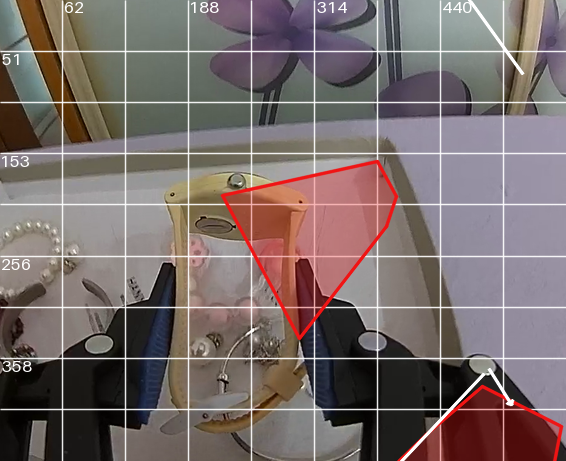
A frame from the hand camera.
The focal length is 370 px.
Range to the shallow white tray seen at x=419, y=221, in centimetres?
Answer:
Estimated at 17.6 cm.
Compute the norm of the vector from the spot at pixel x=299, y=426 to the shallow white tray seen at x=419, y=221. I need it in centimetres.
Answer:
Best guess: 10.9 cm.
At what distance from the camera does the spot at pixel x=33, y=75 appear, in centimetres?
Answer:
About 166.6 cm.
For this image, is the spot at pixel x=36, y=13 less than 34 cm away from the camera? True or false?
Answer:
false
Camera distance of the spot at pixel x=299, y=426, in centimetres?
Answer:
I'd say 13.7 cm.
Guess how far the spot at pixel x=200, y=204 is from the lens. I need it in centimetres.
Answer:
Its depth is about 11.8 cm.
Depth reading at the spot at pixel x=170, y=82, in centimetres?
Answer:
Around 58.7 cm.
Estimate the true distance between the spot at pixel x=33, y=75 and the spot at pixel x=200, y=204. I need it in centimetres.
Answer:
Looks like 225.4 cm.
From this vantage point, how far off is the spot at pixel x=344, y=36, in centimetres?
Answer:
Its depth is about 53.1 cm.
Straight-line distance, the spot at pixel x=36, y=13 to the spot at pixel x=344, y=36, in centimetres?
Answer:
Around 51.9 cm, point to point.
